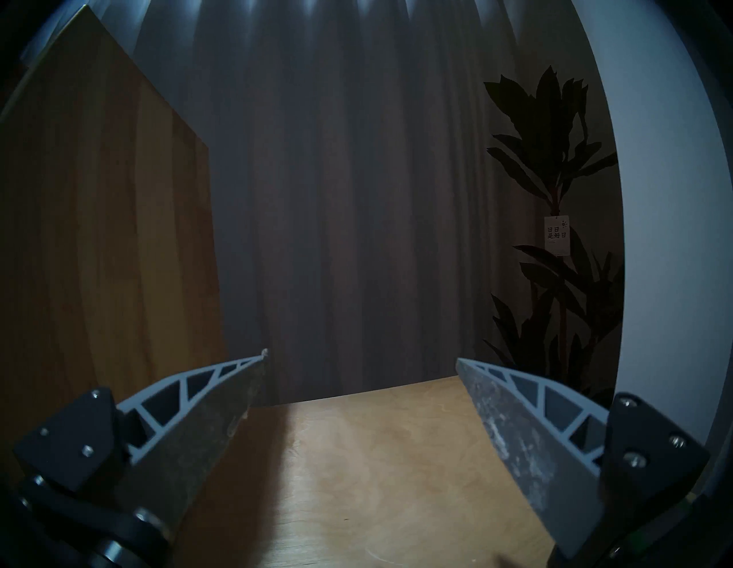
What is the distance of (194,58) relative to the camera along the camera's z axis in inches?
32.02

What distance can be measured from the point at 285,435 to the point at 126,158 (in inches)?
13.30

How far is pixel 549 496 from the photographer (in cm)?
5.5

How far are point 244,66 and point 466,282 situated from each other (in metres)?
1.127

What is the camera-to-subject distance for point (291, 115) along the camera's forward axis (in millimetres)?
890

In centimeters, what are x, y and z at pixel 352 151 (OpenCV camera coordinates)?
(-3.4, -44.7, 92.7)

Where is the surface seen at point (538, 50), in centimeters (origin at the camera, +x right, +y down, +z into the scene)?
(81.7, -107.5, 103.7)

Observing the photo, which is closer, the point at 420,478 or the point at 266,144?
the point at 420,478

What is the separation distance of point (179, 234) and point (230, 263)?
0.657m

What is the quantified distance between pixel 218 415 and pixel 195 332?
271 millimetres

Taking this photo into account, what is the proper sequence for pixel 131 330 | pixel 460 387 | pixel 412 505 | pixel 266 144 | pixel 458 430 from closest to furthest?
pixel 131 330, pixel 412 505, pixel 458 430, pixel 460 387, pixel 266 144

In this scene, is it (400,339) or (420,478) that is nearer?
(420,478)

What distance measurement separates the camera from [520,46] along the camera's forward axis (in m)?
1.112

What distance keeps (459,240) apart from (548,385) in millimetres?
1037

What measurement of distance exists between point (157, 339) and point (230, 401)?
187 millimetres

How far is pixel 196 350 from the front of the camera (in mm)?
298

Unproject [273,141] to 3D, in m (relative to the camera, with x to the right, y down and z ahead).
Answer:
(-0.296, -0.466, 0.884)

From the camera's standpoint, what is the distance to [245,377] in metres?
0.096

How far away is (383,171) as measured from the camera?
95.9 cm

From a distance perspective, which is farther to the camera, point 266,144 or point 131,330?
point 266,144

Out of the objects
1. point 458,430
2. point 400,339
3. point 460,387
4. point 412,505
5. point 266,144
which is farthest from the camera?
point 400,339

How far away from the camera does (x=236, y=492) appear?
9.43 inches

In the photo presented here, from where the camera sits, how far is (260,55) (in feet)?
2.839
